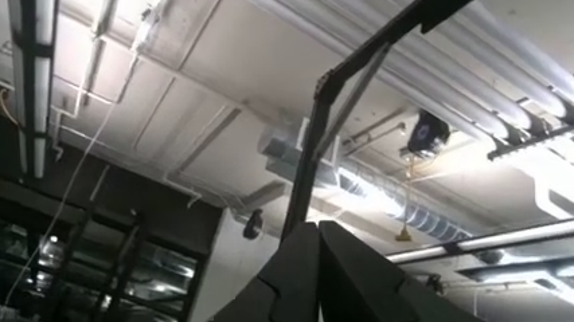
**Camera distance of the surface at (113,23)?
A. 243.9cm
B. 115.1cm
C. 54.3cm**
A.

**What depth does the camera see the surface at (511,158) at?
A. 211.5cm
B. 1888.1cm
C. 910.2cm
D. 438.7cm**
A.

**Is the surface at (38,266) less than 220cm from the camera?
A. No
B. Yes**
A.

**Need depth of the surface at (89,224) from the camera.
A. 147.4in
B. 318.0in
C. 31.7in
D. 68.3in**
A.

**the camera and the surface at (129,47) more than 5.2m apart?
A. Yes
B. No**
B.

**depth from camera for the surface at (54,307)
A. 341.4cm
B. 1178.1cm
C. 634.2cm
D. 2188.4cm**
A.

